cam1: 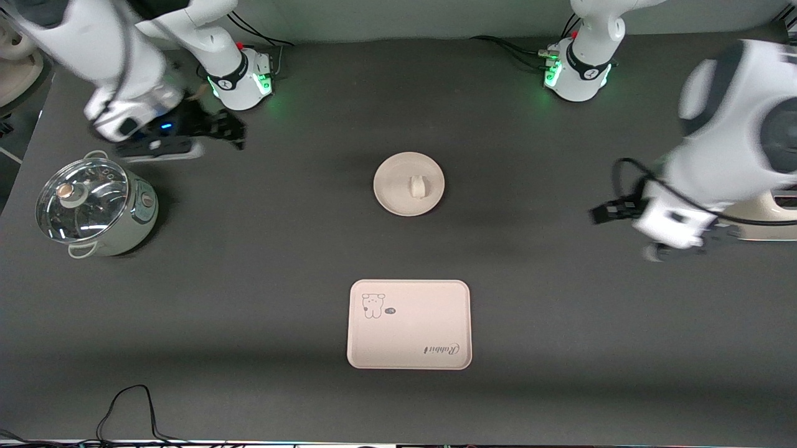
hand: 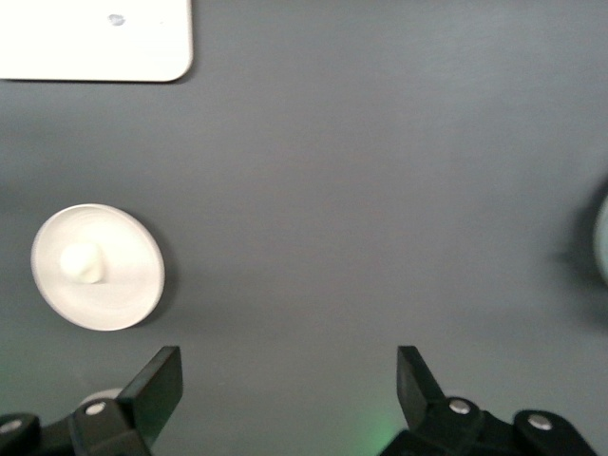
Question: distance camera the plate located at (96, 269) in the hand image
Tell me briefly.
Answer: Approximately 55.6 cm.

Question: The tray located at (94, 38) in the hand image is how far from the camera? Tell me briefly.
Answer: 49.7 cm, roughly.

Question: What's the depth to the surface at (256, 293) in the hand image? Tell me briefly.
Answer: Somewhere near 56.6 cm.

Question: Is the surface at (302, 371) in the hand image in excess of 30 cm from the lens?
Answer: yes

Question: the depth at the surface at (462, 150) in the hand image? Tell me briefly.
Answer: Estimated at 50.8 cm.

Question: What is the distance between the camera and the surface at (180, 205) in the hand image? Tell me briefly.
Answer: Close to 54.3 cm.

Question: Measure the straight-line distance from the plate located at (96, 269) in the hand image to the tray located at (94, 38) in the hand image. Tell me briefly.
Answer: Best guess: 32.8 cm.

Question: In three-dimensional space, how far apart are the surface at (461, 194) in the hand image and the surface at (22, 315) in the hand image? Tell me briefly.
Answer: Roughly 71.4 cm in a straight line.

